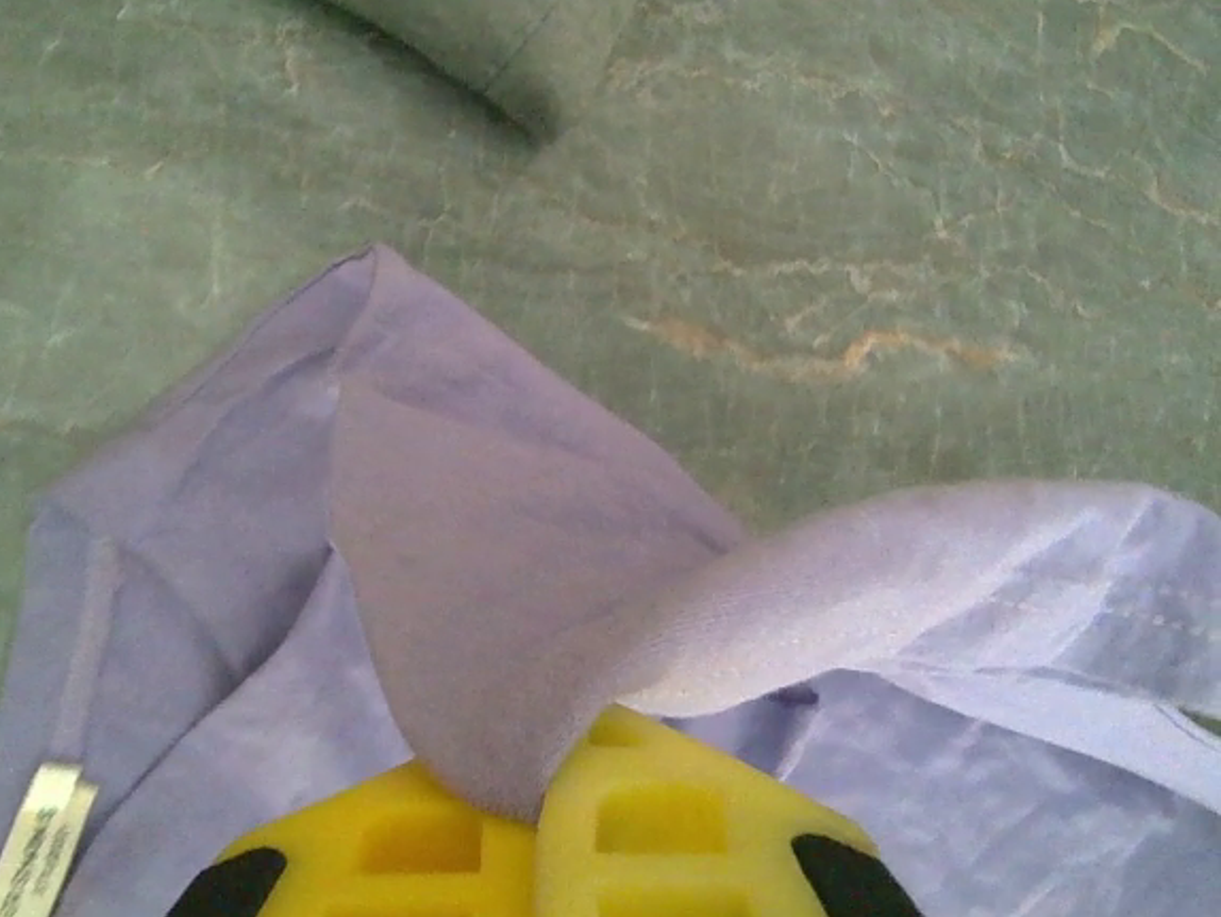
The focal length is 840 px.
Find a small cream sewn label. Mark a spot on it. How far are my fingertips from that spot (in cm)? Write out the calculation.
Where the fingertips would meet: pixel (540, 743), depth ≈ 9.4 cm
Small cream sewn label: pixel (18, 901), depth ≈ 21.4 cm
Forward = object depth − fingertip depth = 21.4 − 9.4 = 12.0 cm
Right of the fingertips ≈ -13.3 cm
Down from the fingertips ≈ 8.6 cm
Distance = √(forward² + right² + down²) = √(12.0² + (-13.3)² + 8.6²) = 19.9 cm
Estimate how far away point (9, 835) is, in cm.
21.7
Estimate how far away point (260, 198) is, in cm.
24.4
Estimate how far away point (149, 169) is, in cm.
23.4
